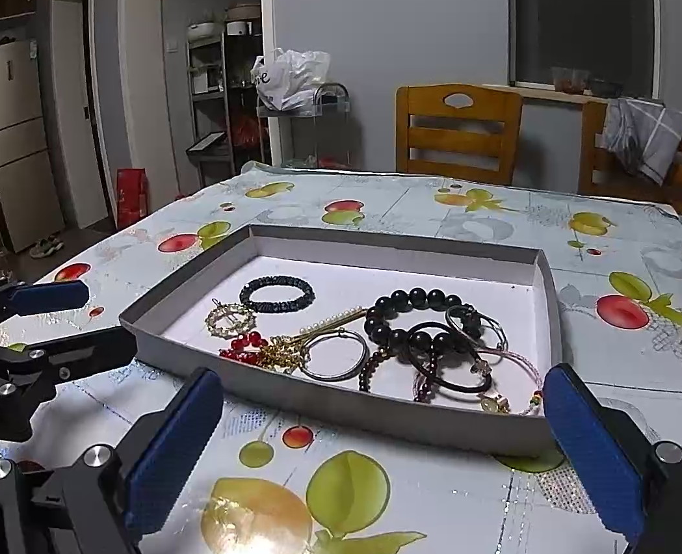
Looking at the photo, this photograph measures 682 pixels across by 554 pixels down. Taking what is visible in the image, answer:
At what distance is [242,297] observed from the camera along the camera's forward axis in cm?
33.8

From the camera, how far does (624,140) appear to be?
33.29 inches

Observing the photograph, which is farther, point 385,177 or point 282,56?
point 282,56

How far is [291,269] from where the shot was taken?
0.39 meters

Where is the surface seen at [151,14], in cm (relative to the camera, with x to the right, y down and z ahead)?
(-122.2, -158.5, 187.7)

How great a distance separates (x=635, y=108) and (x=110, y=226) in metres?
3.38

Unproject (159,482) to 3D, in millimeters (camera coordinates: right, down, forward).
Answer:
(-42, 46, 75)

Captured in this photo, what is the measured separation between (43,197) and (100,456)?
12.063ft

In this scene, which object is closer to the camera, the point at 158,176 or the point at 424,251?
the point at 424,251

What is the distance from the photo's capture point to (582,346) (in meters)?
0.25

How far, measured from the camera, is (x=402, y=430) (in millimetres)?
197

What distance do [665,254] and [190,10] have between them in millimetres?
2880

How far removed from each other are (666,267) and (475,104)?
3.039 feet

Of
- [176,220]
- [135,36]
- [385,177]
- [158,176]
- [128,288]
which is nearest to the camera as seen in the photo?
[128,288]

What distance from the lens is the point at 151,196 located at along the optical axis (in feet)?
7.71

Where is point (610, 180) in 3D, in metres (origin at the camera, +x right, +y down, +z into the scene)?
(0.786, -0.281, 0.959)

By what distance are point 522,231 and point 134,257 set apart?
1.559ft

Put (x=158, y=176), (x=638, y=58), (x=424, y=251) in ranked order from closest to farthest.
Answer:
1. (x=424, y=251)
2. (x=638, y=58)
3. (x=158, y=176)

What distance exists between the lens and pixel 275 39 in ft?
4.58

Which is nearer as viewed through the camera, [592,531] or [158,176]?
[592,531]

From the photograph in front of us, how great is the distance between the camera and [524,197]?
1.790 feet

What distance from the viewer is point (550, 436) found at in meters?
0.17

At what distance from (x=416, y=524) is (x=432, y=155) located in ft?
4.17
